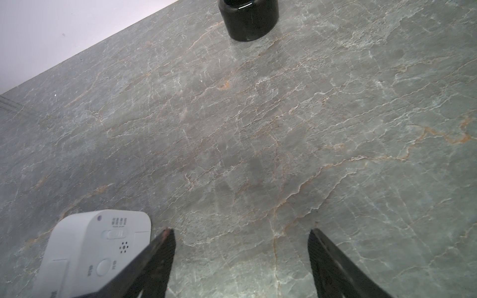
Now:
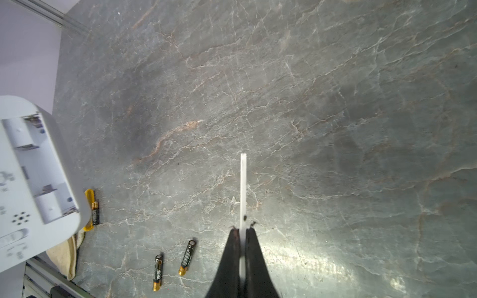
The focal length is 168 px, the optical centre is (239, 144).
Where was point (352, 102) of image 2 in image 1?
[225, 155]
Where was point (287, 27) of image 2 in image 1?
[185, 105]
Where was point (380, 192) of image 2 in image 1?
[247, 225]
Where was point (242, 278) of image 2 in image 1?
on the gripper
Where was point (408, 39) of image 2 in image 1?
[253, 111]
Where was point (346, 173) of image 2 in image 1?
[223, 213]
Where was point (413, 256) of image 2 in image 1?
[273, 281]
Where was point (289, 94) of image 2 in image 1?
[184, 153]
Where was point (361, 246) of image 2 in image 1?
[237, 284]
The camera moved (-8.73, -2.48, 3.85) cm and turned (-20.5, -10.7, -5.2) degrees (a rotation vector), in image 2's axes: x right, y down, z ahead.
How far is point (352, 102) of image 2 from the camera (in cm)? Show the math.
In image 1: (225, 155)
Lens distortion: small
With the camera's turn undone = (225, 155) rotated by (20.5, 10.7, 5.2) degrees = (259, 93)
Parallax in x = 259 − 352 = -93 px
Pixels from centre = 259 − 239 = 20 px
Depth = (focal length × move right − pixels from centre × move ahead) ÷ parallax = (168 × (-8.73) − 20 × 3.85) ÷ (-93) = (-1466.64 − 77) ÷ (-93) = -1543.64 ÷ (-93) = 16.6 cm
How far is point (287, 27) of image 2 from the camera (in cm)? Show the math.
In image 1: (185, 105)
Lens distortion: small, but non-square pixels can throw off triangulation
Depth by eye ≈ 20.2 cm
